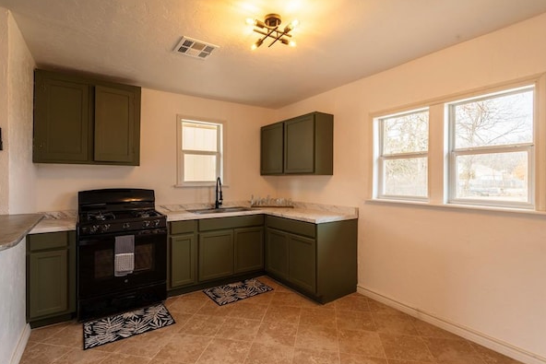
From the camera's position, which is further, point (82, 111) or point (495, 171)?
point (82, 111)

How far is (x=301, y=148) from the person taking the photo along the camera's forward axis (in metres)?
3.71

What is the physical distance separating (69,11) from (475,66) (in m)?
3.15

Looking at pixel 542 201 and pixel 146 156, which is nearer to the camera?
pixel 542 201

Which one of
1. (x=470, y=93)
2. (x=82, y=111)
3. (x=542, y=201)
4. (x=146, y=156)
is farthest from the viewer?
(x=146, y=156)

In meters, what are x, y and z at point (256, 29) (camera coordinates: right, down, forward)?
(-0.12, -1.14, 2.09)

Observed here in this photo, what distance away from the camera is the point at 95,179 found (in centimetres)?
326

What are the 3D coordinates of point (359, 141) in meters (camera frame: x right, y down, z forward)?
(1.02, -0.48, 3.34)

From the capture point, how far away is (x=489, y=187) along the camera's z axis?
2363 mm

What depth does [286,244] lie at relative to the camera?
3445mm

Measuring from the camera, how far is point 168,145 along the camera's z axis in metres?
3.73

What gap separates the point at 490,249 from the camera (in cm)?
228

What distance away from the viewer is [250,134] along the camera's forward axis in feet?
14.7

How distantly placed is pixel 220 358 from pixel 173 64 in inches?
106

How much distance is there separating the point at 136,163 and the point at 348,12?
267 cm

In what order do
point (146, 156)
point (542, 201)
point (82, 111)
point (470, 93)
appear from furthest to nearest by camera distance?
point (146, 156)
point (82, 111)
point (470, 93)
point (542, 201)

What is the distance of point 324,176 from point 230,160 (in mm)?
1444

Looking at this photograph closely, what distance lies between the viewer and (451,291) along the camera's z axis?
8.25 ft

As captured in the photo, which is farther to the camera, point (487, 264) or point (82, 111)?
point (82, 111)

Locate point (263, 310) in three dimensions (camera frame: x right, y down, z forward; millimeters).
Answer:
(-103, 1310, 2865)

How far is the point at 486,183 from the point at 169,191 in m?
3.47

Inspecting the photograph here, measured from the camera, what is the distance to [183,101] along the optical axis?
3.84 m

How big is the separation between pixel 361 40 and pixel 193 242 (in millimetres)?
2710
